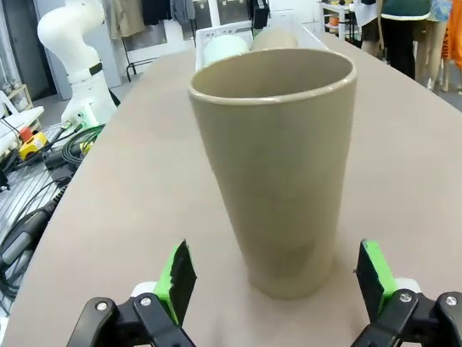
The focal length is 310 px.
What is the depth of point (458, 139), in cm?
36.3
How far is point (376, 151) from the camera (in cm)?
36.2
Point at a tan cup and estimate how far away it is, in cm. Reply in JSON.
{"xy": [273, 109], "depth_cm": 12.0}
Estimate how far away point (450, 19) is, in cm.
207.9
